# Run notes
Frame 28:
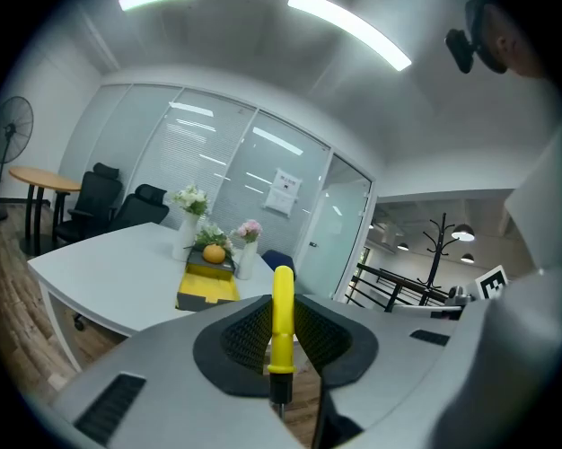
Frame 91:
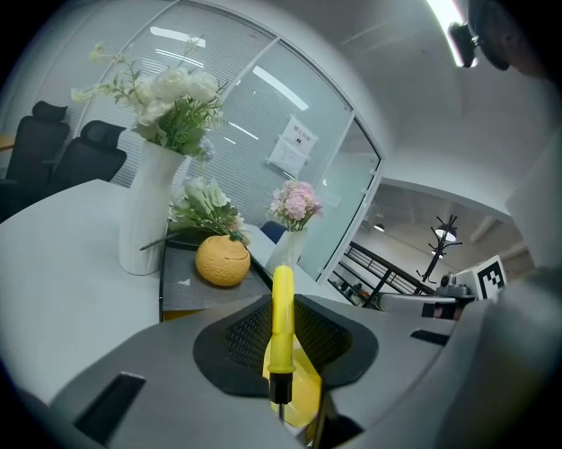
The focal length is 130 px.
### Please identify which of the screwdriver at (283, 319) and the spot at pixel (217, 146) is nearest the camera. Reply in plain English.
The screwdriver at (283, 319) is in front.

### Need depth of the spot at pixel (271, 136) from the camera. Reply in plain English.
About 1.011 metres from the camera.

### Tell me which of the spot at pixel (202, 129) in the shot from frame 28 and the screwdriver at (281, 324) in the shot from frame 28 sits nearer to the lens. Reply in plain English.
The nearer one is the screwdriver at (281, 324) in the shot from frame 28.

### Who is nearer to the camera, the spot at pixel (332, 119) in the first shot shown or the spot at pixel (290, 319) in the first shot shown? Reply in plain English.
Pretty sure it's the spot at pixel (290, 319) in the first shot shown.

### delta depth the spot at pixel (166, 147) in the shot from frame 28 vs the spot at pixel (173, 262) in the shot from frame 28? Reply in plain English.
Roughly 0.678 metres.

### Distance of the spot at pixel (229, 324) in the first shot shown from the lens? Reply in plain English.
0.056 metres, roughly.

